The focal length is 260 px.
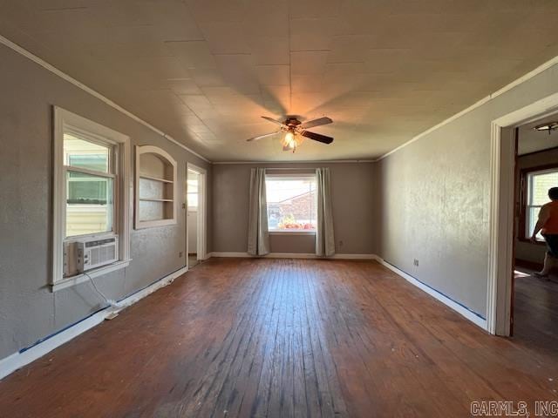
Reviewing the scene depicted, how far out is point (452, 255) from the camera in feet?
10.3

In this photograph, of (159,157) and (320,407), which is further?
(159,157)

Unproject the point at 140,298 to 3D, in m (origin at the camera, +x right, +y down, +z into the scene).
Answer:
(-1.78, 1.15, 3.40)

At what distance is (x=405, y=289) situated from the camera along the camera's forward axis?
3869 millimetres

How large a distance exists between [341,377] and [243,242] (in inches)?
186

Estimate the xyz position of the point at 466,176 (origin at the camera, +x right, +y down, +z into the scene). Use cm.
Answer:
(205, -36, 289)

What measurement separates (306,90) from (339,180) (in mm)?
3977

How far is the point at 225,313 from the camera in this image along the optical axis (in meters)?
2.96

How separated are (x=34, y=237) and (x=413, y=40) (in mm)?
3092

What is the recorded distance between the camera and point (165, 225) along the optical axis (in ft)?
13.6

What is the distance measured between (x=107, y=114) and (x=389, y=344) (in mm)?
3566

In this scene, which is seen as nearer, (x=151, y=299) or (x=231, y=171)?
(x=151, y=299)

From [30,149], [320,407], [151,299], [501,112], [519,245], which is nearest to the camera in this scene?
[320,407]

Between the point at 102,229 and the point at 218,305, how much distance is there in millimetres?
1567

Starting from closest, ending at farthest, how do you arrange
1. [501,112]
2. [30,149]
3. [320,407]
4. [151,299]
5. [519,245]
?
1. [320,407]
2. [30,149]
3. [501,112]
4. [151,299]
5. [519,245]

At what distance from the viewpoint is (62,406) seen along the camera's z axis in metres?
1.57

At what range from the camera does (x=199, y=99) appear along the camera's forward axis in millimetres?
2689

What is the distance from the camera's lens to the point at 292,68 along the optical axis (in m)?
2.06

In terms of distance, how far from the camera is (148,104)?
2.88 metres

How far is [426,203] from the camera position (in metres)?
3.75

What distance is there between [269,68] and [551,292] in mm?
4804

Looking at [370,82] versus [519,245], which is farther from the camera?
[519,245]

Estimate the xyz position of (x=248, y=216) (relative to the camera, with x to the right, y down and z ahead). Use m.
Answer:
(-0.74, 0.18, 6.36)
